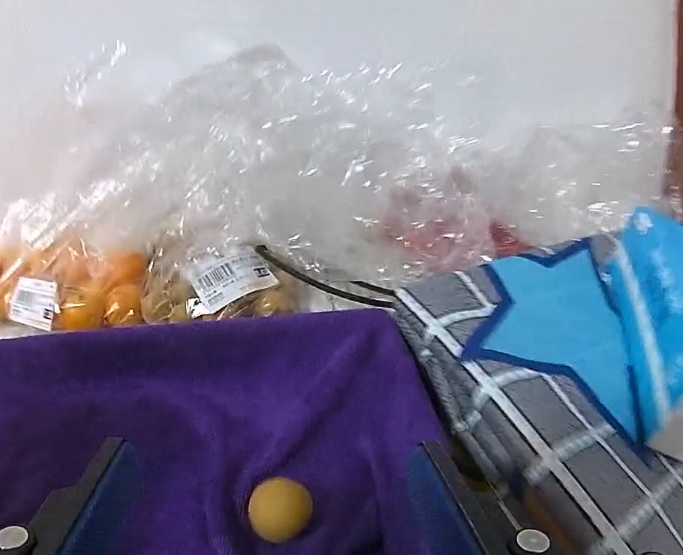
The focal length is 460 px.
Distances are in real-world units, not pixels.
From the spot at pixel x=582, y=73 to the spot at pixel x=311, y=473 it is forty-two centimetres.
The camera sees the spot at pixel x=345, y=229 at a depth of thirty-three centimetres.
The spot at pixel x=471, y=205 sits thirty-four centimetres from the camera.
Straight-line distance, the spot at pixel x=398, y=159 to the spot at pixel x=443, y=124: five centimetres.
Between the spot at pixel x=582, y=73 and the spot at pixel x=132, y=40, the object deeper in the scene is the spot at pixel x=582, y=73.
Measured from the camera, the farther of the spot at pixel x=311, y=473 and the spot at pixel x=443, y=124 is the spot at pixel x=443, y=124.
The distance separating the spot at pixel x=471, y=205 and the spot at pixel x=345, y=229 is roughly ten centimetres.
